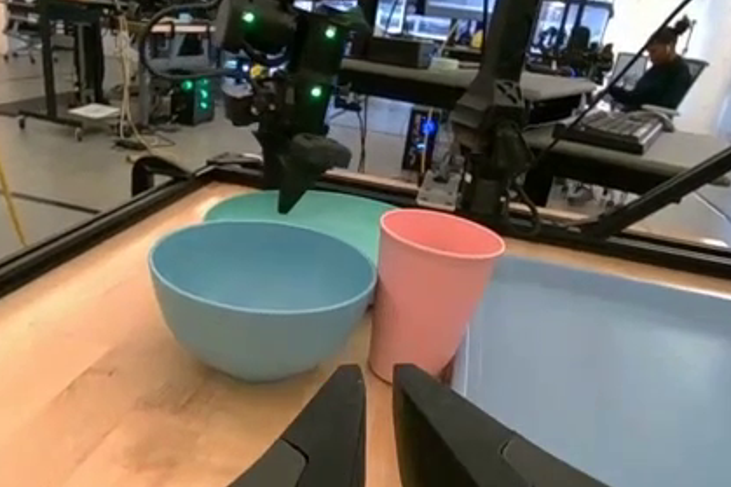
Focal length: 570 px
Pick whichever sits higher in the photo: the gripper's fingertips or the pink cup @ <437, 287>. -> The pink cup @ <437, 287>.
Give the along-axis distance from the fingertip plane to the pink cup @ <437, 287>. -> About 236 millimeters.
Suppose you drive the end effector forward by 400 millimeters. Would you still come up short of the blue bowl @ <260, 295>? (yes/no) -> No.
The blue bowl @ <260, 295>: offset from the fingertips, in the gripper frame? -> Left by 58 millimeters, down by 105 millimeters and forward by 317 millimeters.
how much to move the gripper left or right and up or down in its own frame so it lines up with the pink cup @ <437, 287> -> Right by 62 millimeters and down by 67 millimeters.
